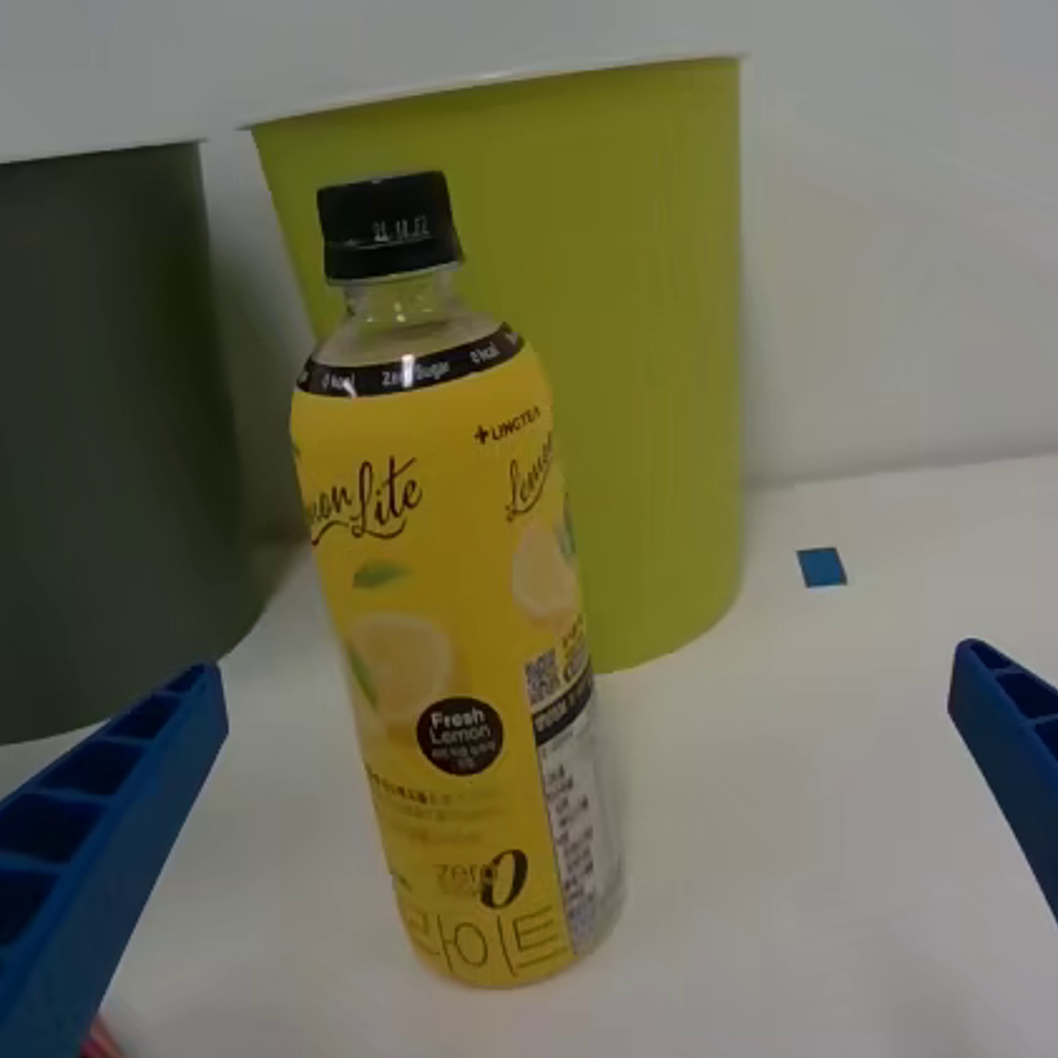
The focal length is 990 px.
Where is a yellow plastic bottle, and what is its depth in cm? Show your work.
Position in the image: (471, 669)
Endpoints: (325, 601), (575, 562)
Apparent size = sqrt((575 - 325)^2 + (601 - 562)^2) = 253 px
Physical size ≈ 6.0 cm
Depth = focal length * physical size / apparent size = 990 * 6.0 / 253 = 23.5 cm
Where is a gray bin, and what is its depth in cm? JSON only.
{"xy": [104, 443], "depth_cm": 39.3}
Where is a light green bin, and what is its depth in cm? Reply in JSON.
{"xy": [632, 343], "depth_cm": 35.6}
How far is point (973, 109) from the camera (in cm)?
49.4
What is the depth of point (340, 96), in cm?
49.9
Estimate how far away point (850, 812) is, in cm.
30.1
